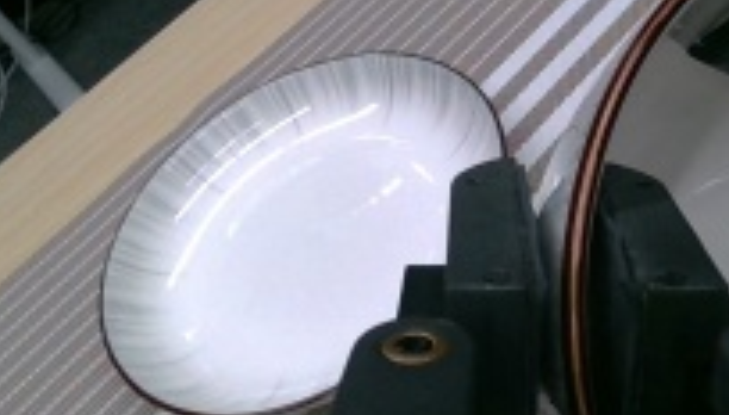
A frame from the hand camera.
How far does the camera sit from the spot at (x=720, y=212), in inches? Number only.
5.5
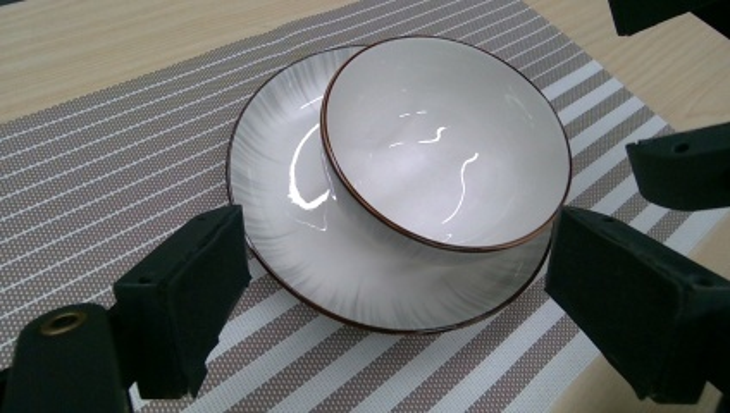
How far does the camera sit from the spot at (x=460, y=71), in inches? Number only.
7.3
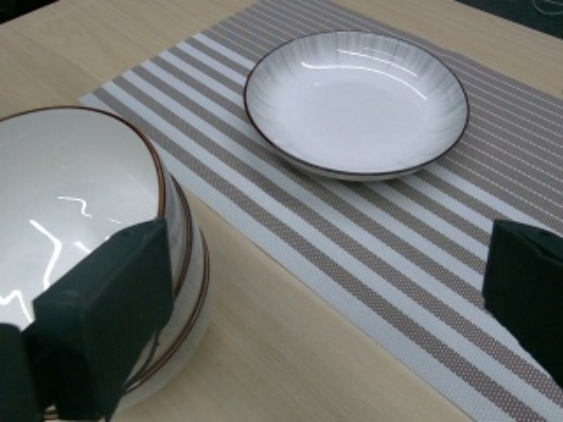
How far does the camera sit from the spot at (x=342, y=306), in inches? Number only.
9.5
